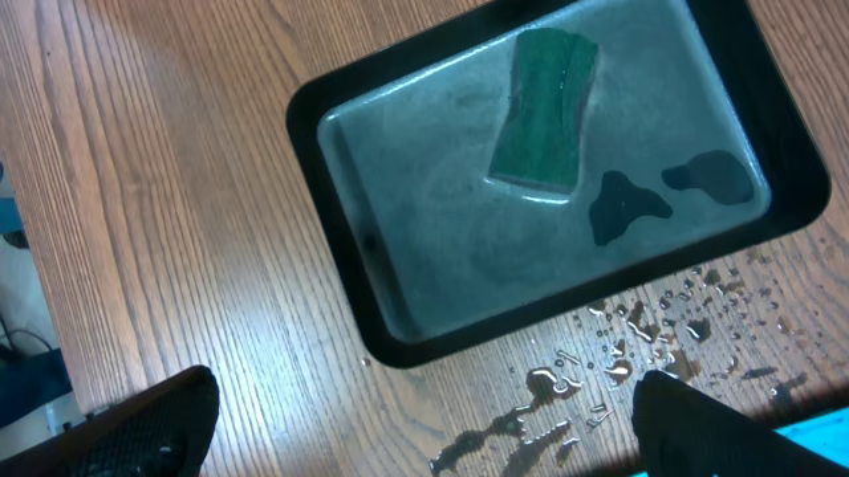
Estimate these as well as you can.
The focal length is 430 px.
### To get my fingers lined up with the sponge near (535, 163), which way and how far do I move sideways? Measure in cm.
6.6cm to the right

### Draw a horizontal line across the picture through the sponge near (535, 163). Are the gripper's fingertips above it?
no

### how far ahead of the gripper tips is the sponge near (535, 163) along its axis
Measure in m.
0.181m

